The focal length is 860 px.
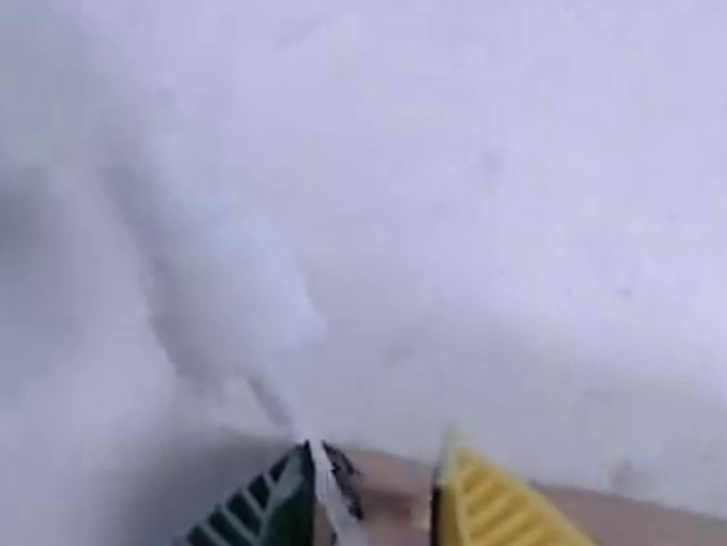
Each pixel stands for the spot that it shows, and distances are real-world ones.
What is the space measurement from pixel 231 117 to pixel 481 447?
0.088 meters

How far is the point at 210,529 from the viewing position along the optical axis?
4.18 inches

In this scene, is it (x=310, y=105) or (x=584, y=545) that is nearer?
(x=584, y=545)

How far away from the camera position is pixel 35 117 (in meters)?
0.165

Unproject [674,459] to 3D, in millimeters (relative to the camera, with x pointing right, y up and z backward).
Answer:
(75, -45, -205)

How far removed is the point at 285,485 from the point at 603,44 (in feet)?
0.457

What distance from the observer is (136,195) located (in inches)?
6.68

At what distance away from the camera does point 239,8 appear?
0.180 metres

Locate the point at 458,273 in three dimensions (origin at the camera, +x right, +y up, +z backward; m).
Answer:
(0.021, 0.000, -0.191)

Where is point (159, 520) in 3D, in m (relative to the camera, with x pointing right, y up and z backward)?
(-0.040, -0.048, -0.167)

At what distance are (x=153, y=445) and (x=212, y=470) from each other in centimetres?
1.3

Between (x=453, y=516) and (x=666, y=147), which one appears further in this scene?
(x=666, y=147)

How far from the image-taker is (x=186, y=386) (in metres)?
0.170

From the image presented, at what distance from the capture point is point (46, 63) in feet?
0.547

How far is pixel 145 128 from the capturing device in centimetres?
17.1

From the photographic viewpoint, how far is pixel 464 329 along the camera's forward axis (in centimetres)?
19.1

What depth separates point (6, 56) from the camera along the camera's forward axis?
16.5 cm

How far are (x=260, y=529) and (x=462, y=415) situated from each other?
0.088 metres

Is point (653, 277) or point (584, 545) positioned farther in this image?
point (653, 277)

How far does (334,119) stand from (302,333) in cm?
4.6

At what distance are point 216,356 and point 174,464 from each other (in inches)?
0.89
